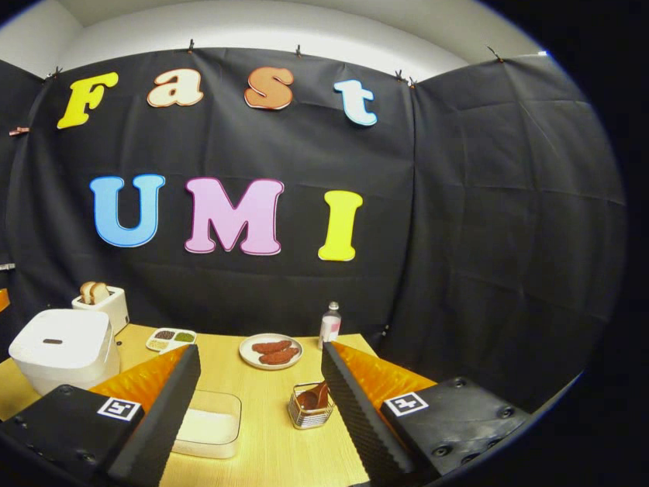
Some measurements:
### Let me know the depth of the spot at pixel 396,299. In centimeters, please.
108.2 centimeters

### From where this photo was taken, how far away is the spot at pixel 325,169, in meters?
0.910 meters

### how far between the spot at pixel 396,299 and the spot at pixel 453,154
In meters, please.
0.743 meters

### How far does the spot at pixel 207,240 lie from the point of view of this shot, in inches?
31.9 inches

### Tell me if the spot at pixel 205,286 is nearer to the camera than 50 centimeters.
No

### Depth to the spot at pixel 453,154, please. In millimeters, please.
863 millimeters

